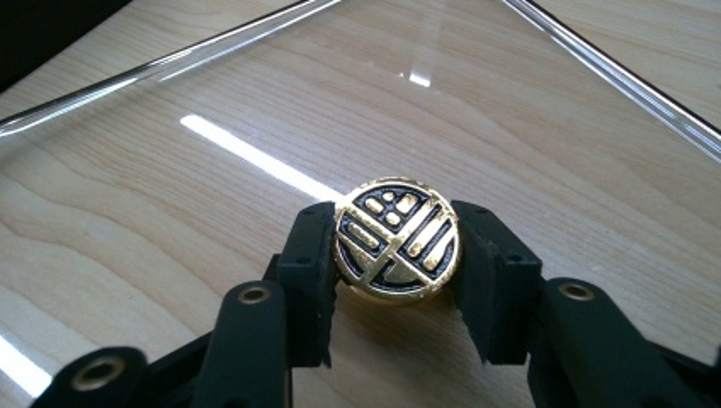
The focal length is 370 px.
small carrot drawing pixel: not in the image
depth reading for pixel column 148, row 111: 6.0 inches
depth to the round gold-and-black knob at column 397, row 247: 3.4 inches
